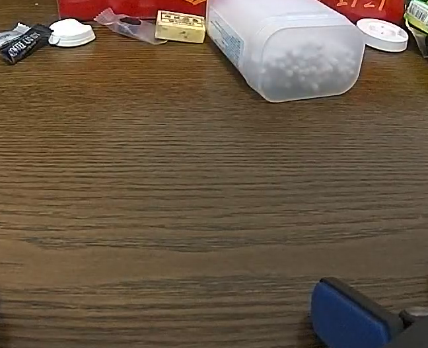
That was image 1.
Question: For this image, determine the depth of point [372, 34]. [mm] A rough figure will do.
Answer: It's 328 millimeters away.

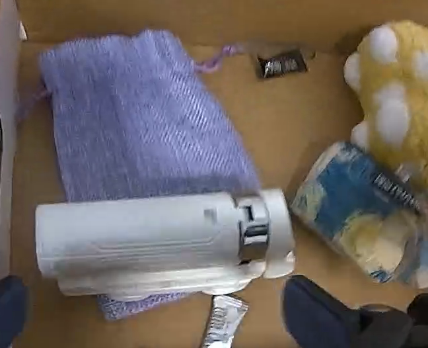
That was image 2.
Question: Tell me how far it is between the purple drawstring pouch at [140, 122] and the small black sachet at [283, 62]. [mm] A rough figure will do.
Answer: Roughly 102 millimeters.

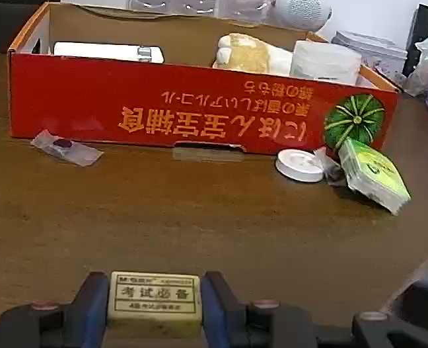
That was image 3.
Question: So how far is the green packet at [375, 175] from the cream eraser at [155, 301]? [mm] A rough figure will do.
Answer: Best guess: 269 millimeters.

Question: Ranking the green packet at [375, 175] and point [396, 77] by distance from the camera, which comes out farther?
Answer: Point [396, 77].

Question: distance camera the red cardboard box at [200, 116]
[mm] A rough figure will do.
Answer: Depth: 384 millimeters.

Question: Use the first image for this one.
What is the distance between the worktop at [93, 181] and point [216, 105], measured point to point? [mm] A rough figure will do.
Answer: ~82 millimeters

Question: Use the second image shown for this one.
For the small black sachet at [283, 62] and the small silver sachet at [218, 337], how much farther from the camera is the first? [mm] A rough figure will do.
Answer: The gap is 79 millimeters.

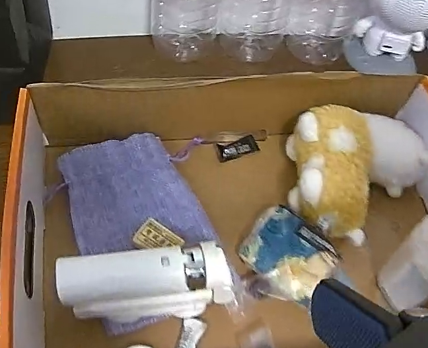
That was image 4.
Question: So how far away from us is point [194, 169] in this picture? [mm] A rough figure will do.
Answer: Looks like 389 millimeters.

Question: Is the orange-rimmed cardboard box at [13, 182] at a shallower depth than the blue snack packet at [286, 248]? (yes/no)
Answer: yes

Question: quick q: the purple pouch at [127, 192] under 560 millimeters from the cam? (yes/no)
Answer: yes

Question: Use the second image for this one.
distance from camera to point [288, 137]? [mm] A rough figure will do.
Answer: 277 millimeters.

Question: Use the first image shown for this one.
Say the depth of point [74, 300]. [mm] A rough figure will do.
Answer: Its depth is about 154 millimeters.

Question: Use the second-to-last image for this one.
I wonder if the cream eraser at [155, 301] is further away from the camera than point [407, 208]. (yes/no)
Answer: no

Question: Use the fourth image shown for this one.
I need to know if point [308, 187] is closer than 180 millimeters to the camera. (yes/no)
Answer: no

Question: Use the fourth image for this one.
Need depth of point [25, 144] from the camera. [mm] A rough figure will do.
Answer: Maybe 313 millimeters.

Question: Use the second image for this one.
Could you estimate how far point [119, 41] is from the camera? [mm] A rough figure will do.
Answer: 255 millimeters from the camera.

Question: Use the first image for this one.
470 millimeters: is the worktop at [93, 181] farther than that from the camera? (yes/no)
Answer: no

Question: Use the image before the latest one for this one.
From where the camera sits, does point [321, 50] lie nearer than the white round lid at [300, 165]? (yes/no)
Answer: no

